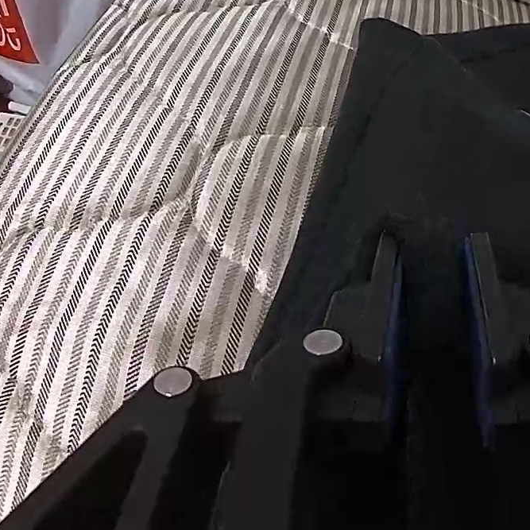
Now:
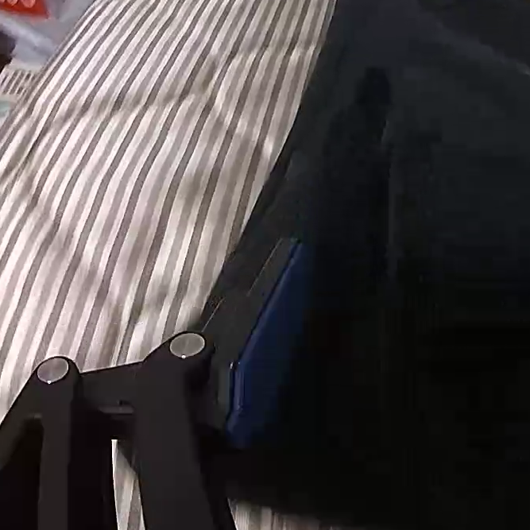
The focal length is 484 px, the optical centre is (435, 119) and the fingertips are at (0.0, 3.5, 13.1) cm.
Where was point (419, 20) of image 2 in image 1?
[453, 82]
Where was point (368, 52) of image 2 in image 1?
[391, 131]
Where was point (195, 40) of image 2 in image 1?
[175, 119]
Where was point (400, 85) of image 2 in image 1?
[428, 174]
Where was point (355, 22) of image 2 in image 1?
[376, 88]
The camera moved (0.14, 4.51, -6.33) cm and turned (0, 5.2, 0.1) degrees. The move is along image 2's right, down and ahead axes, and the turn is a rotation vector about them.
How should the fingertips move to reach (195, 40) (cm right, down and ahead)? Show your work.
In image 1: (175, 119)
Lens distortion: large, but it mostly cancels out here
Without the rotation = (175, 119) rotated by (0, -5.2, -0.1) degrees = (115, 120)
Shift in x = 115 − 195 = -80 px
Pixels from centre = 115 − 435 = -320 px
Depth = (focal length × move right − pixels from centre × move ahead) ÷ shift = (484 × 0.14 − (-320) × (-6.33)) ÷ (-80) = (67.76 − 2025.6) ÷ (-80) = -1957.84 ÷ (-80) = 24.5 cm
Right of the camera ≈ -13.5 cm
Down from the camera ≈ -4.5 cm
From the fingertips = (right, down, depth) − fingertips = (-13.5, -4.5, 24.5) − (0.0, 3.5, 13.1) = (-13.5, -8.0, 11.4) cm
Between the fingers? no
